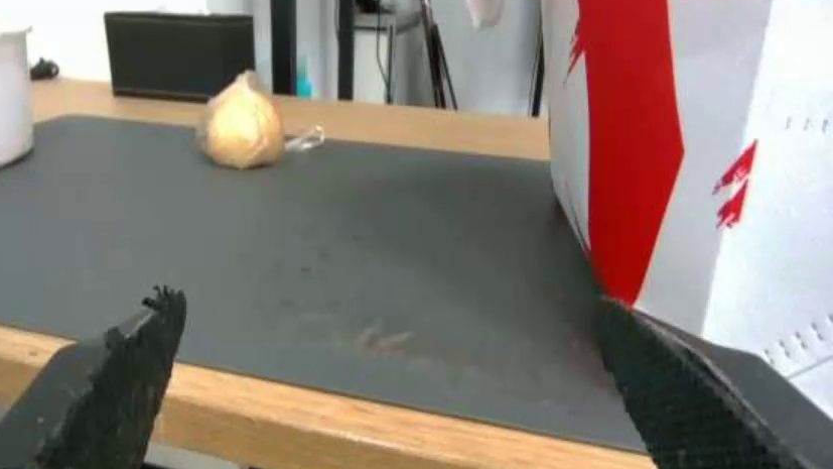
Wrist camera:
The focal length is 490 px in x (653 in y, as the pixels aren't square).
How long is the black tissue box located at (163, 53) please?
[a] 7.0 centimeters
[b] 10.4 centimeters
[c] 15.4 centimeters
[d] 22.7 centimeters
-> [d] 22.7 centimeters
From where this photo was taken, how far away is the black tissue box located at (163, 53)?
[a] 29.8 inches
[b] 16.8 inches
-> [a] 29.8 inches
